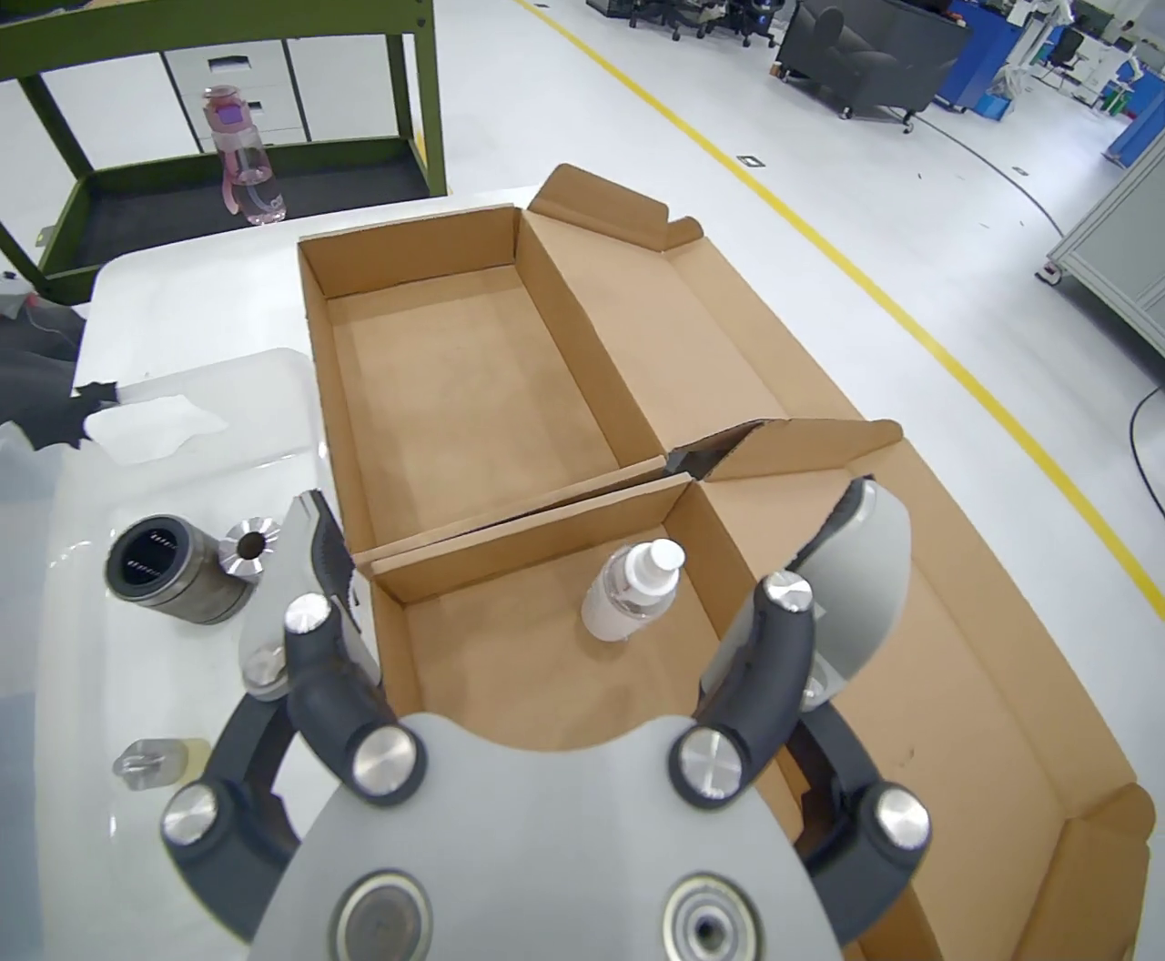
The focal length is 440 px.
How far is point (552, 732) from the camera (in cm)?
27.0
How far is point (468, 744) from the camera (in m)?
0.060
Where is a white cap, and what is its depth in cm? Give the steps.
Position in the image: (653, 565)
Endpoints: (625, 571), (679, 571)
Apparent size = 679 − 625 = 54 px
Physical size ≈ 2.6 cm
Depth = focal length × physical size / apparent size = 440 × 2.6 / 54 = 21.2 cm
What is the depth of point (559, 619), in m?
0.305
